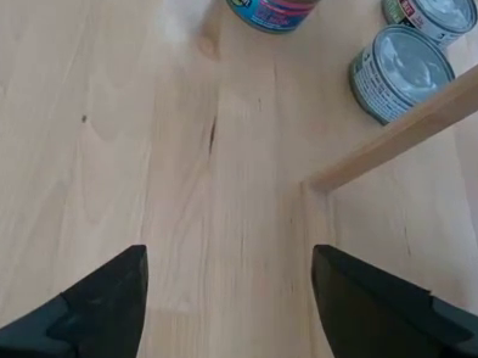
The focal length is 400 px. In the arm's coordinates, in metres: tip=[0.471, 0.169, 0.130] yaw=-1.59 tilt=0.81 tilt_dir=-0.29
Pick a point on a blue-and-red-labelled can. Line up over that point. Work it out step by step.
Blue-and-red-labelled can: pixel (271, 7)
Going straight down, the gripper lands at: (146, 326)
Offset right in the picture ~ 0.080 m
Offset up in the picture ~ 0.237 m
Picture right, in the arm's axes = (cos(yaw), sin(yaw)) = (cos(-1.59), sin(-1.59)) = (-0.019, -1.000)
Picture up, in the arm's axes = (-sin(yaw), cos(yaw)) = (1.000, -0.019)
Move = offset right * picture right + offset up * picture up = 0.080 * (-0.019, -1.000) + 0.237 * (1.000, -0.019) = (0.235, -0.085) m
Goal = tip + move = (0.471, 0.169) + (0.235, -0.085) = (0.706, 0.084) m
Length of the move = sqrt(0.235**2 + (-0.085)**2) = 0.250 m
Lined up already (within 0.02 m)? 0.250 >= 0.02, so no
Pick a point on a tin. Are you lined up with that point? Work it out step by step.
Tin: pixel (401, 71)
Going straight down, the gripper lands at: (146, 326)
Offset right in the picture ~ 0.192 m
Offset up in the picture ~ 0.200 m
Picture right, in the arm's axes = (cos(yaw), sin(yaw)) = (cos(-1.59), sin(-1.59)) = (-0.019, -1.000)
Picture up, in the arm's axes = (-sin(yaw), cos(yaw)) = (1.000, -0.019)
Move = offset right * picture right + offset up * picture up = 0.192 * (-0.019, -1.000) + 0.200 * (1.000, -0.019) = (0.196, -0.196) m
Goal = tip + move = (0.471, 0.169) + (0.196, -0.196) = (0.667, -0.027) m
Length of the move = sqrt(0.196**2 + (-0.196)**2) = 0.277 m
Lined up (within 0.02 m)? 0.277 >= 0.02, so no
